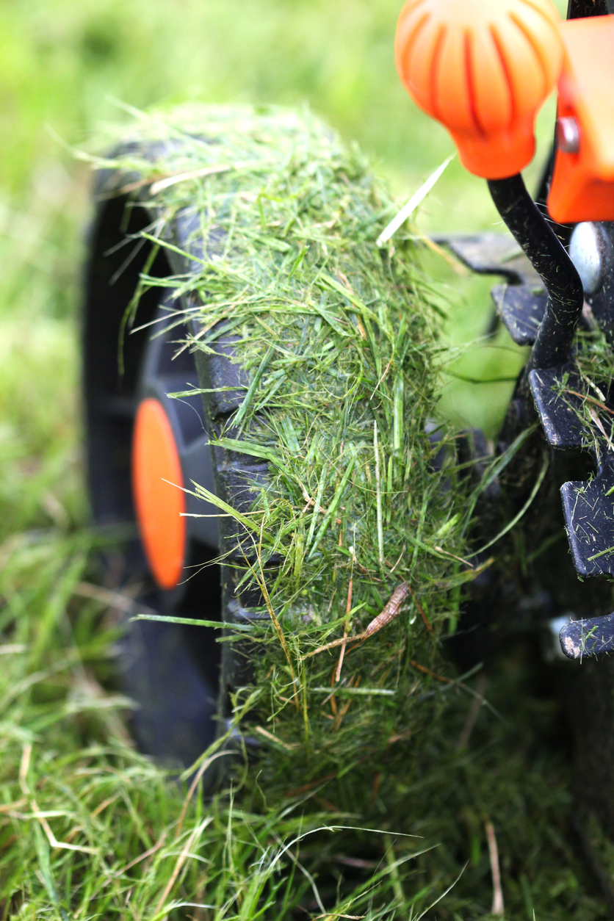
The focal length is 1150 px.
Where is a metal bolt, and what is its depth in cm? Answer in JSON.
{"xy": [587, 255], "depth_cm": 33.6}
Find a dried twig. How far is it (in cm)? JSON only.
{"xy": [374, 623], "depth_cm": 32.8}
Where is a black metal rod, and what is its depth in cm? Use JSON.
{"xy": [545, 268], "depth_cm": 30.3}
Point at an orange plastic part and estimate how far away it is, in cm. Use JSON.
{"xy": [159, 493], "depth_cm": 43.1}
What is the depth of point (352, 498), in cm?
32.9
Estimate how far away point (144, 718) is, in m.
0.48
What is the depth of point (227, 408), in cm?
33.2
